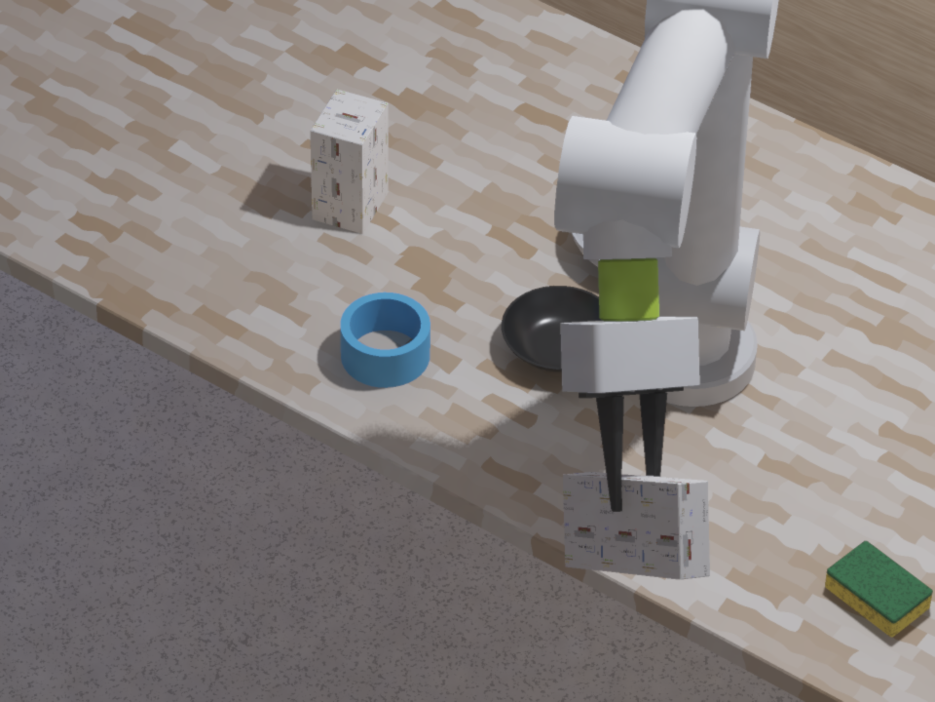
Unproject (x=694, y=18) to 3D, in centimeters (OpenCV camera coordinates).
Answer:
(21.1, -30.8, 322.1)

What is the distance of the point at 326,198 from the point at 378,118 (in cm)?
11.4

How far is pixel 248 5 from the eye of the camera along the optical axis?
4.134 meters

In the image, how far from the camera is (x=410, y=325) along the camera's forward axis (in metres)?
3.738

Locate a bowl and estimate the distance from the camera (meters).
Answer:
(542, 320), 3.764 meters

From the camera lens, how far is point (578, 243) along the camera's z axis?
3.794 m

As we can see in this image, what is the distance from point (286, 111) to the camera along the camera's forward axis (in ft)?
13.134

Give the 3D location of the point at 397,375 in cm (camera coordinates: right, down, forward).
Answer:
(-7.4, 2.6, 368.9)

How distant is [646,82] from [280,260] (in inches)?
29.11

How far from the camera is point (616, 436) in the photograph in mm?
3209

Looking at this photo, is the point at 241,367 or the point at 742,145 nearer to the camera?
the point at 742,145

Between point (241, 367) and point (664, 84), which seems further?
point (241, 367)

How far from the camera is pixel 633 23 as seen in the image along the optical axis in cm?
440.6

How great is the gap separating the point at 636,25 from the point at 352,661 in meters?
0.895

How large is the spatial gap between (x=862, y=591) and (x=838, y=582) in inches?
1.14

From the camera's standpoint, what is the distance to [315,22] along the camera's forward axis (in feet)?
13.495

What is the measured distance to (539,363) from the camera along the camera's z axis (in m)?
3.720

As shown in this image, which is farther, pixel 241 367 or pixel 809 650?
pixel 241 367
